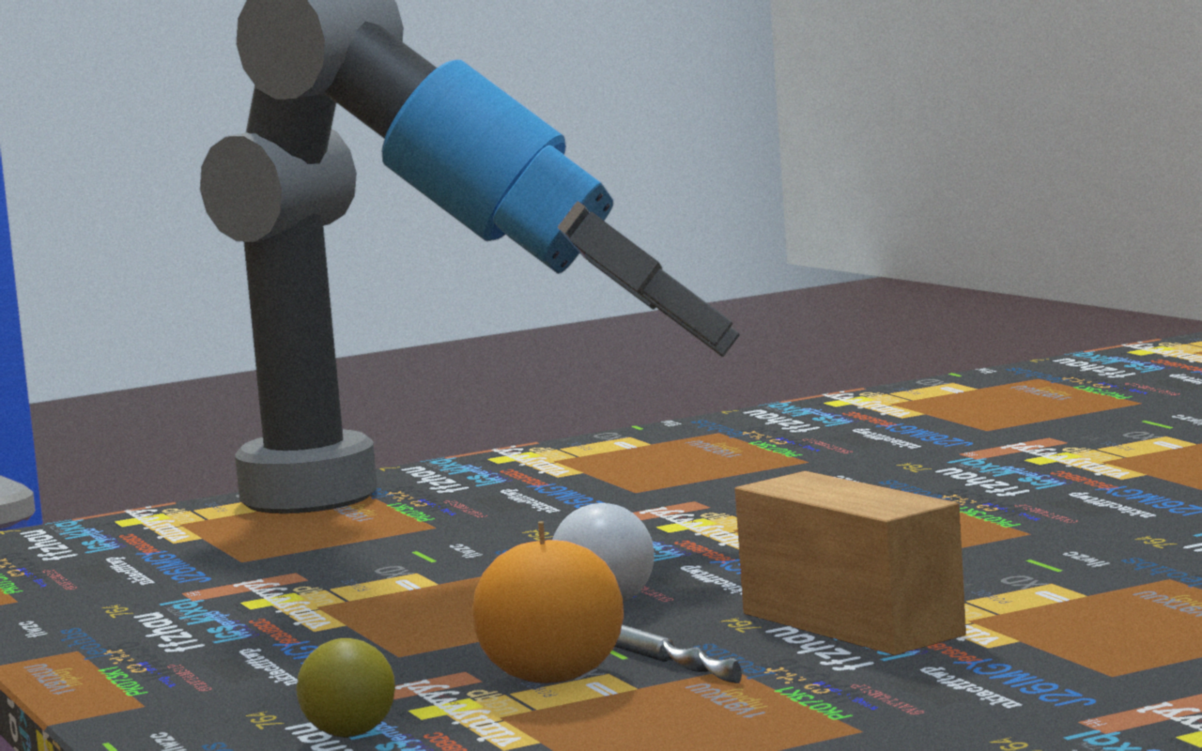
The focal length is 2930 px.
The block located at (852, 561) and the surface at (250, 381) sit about 4.70 m from each other.
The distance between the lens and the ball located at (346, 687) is 1.25 m.
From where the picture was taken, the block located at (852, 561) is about 1.35 m away.
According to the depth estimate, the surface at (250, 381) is 5.97 m from the camera.
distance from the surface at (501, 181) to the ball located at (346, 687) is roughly 0.39 m
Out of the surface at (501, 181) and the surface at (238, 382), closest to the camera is the surface at (501, 181).
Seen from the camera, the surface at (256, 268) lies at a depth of 1.72 m.
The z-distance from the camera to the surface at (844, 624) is 1.36 m.
